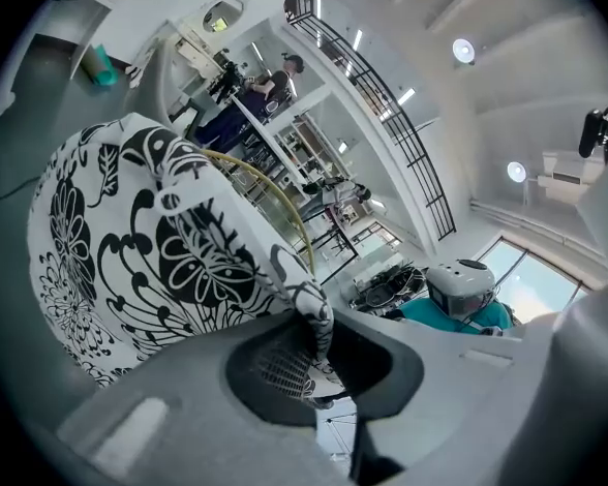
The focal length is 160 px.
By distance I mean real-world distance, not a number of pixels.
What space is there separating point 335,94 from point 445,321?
161.24 inches

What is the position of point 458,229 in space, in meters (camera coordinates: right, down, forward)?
(4.762, -0.367, 3.549)

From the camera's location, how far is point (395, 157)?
2857 mm

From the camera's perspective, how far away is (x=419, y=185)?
10.765ft

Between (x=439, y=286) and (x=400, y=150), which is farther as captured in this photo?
(x=400, y=150)

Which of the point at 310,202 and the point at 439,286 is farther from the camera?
the point at 310,202

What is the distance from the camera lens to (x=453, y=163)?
120.72 inches

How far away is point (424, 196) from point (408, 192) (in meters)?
0.72

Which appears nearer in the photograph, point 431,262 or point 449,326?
point 449,326

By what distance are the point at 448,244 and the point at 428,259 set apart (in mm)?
775

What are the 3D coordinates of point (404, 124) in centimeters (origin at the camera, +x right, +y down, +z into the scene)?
(244.1, -290.0, 277.9)

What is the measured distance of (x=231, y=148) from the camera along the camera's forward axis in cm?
86.5

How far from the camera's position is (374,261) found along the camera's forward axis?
4675 millimetres

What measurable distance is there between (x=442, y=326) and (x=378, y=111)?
434.1 centimetres

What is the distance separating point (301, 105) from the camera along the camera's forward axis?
8.598 ft

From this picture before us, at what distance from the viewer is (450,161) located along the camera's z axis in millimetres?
3073

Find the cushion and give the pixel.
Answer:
(159,251)

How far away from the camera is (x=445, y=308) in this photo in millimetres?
598
